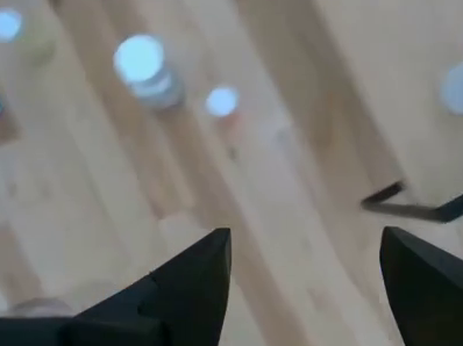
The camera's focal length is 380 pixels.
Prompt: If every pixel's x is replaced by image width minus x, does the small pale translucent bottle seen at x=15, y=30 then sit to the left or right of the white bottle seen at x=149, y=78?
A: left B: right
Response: B

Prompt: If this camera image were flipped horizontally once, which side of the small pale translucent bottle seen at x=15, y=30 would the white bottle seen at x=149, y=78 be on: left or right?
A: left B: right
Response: A

